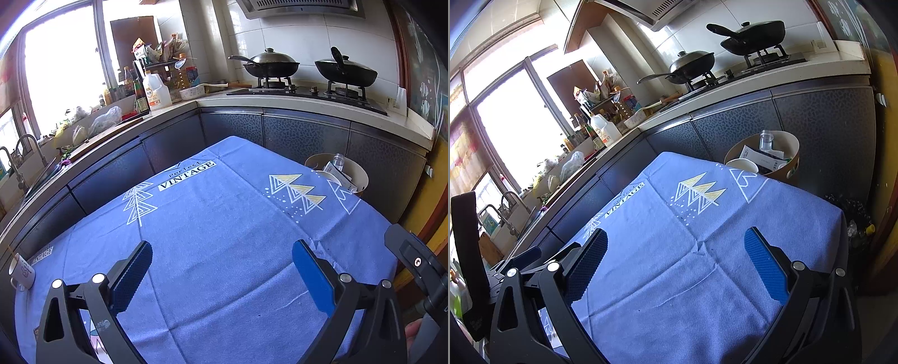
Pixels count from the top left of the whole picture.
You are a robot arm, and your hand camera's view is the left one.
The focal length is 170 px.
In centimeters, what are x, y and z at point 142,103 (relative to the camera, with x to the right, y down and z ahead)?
(-51.2, -57.2, 92.4)

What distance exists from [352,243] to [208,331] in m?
0.27

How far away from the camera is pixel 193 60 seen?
3.001ft

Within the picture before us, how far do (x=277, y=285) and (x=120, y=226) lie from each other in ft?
1.17

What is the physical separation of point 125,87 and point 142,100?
28.5 cm

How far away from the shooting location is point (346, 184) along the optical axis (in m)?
0.38

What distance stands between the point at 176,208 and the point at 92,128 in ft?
3.02

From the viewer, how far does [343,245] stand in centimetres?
22.6

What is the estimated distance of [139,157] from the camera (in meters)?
0.71

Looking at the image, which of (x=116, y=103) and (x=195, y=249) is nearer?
(x=195, y=249)

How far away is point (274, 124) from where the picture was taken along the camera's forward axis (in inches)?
26.17

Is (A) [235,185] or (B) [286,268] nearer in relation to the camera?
(B) [286,268]

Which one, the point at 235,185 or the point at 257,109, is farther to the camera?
the point at 257,109

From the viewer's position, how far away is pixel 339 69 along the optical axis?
420mm

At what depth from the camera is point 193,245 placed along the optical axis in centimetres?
28.8

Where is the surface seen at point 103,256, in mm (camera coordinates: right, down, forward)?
(-259, 140, 291)

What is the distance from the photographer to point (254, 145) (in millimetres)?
512
